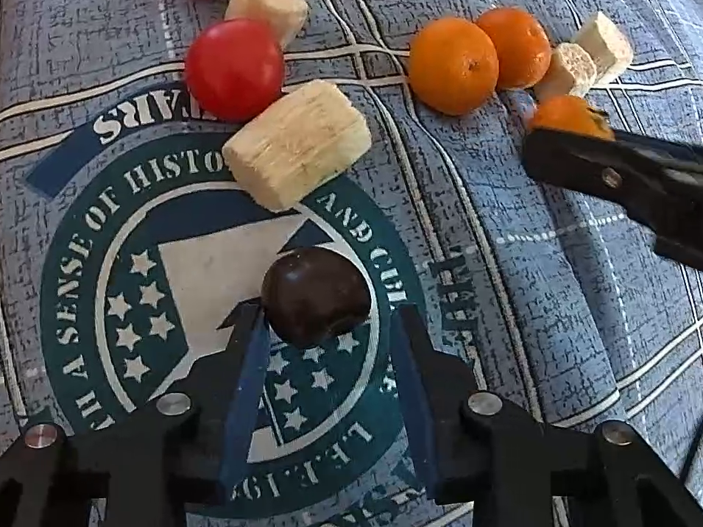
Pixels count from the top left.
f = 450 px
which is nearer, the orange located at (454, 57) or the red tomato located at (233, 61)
red tomato
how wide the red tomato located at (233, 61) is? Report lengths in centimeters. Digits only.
3.0
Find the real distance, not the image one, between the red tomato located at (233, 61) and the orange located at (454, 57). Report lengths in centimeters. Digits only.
7.6
